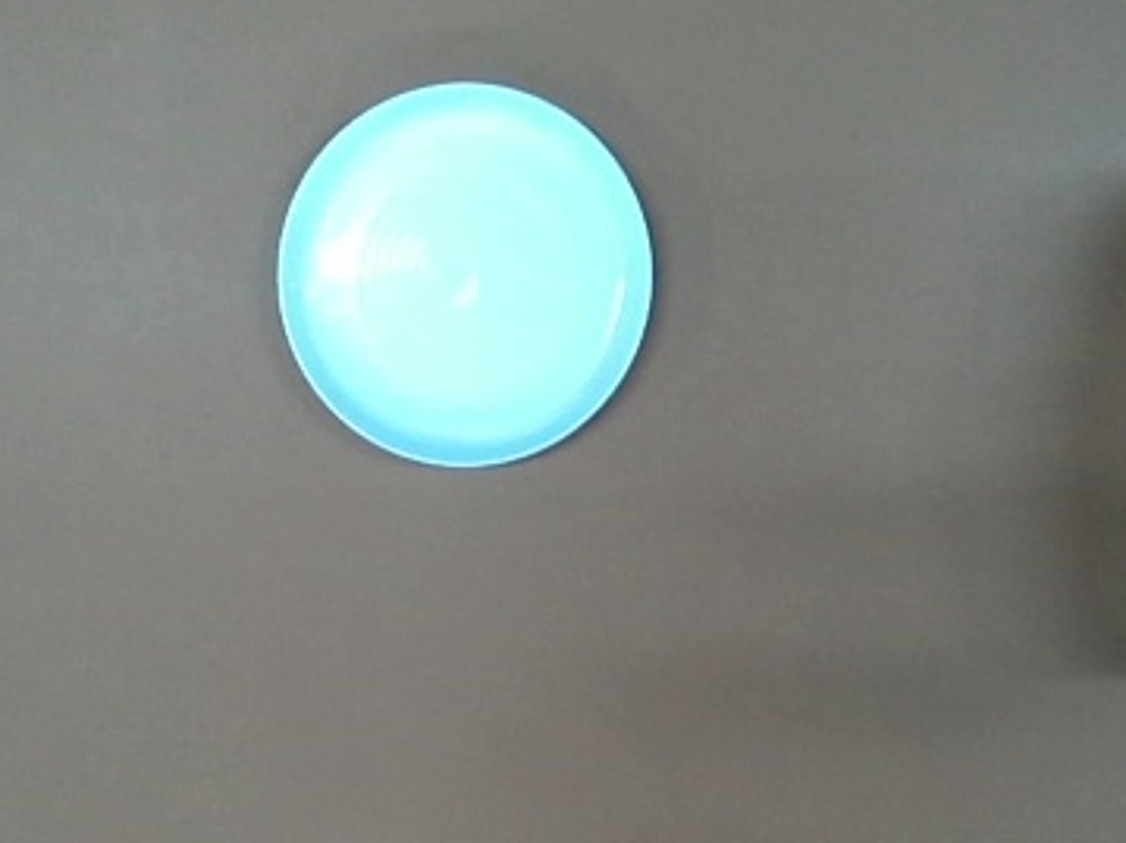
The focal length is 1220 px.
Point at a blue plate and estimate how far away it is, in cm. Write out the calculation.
Position in the image: (465, 242)
Edges: (465, 86), (465, 465)
Size in the image = 465 - 86 = 379 px
Actual size: about 18.4 cm
Depth = focal length * actual size / size in the image = 1220 * 18.4 / 379 = 59.2 cm
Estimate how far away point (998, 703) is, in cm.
64.2
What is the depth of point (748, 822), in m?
0.66
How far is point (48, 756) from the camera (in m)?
0.68
